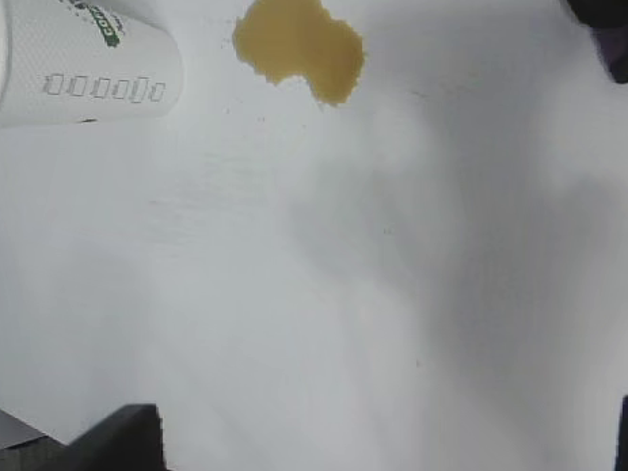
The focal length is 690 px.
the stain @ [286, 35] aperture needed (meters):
0.051
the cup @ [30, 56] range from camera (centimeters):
34.3
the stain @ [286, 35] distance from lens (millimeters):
385
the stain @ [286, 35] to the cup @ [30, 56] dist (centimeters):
12.9
